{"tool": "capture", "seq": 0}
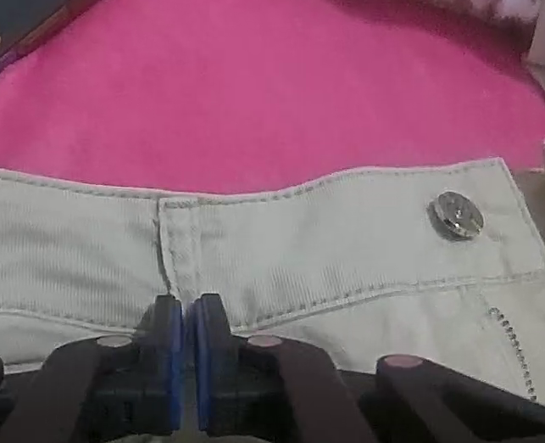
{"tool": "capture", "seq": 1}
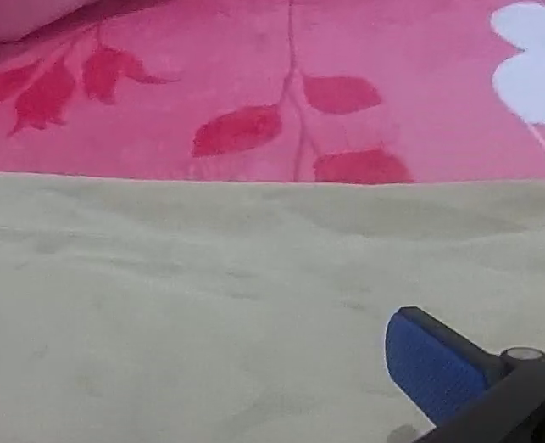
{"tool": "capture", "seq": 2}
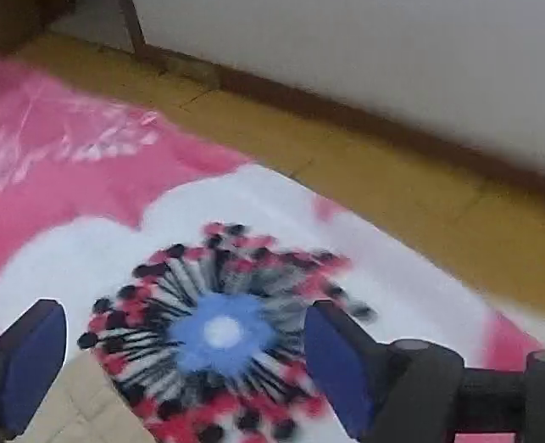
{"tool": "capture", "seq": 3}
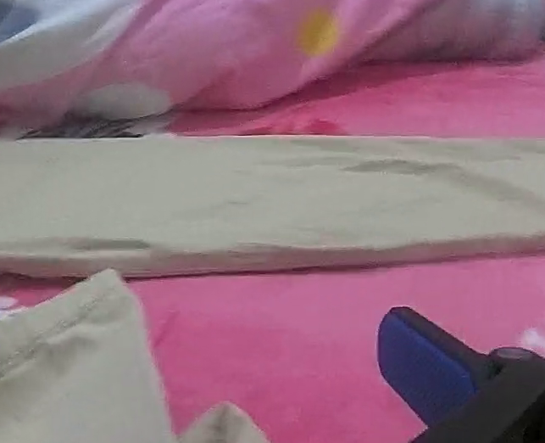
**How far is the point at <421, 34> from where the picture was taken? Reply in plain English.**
Somewhere near 28.8 inches.

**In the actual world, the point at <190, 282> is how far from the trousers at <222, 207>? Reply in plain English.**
Estimated: 3.7 inches.

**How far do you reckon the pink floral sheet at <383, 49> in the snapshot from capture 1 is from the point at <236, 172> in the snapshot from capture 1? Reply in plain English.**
That's roughly 6.9 inches.

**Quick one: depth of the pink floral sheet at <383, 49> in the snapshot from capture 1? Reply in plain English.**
The pink floral sheet at <383, 49> in the snapshot from capture 1 sits about 16.6 inches away.

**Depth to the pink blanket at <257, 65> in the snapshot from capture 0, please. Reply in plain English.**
Its depth is about 9.5 inches.

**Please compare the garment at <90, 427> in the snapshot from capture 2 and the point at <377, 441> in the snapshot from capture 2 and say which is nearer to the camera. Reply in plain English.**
That would be the point at <377, 441> in the snapshot from capture 2.

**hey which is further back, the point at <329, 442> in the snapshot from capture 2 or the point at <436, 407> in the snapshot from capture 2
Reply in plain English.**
the point at <329, 442> in the snapshot from capture 2

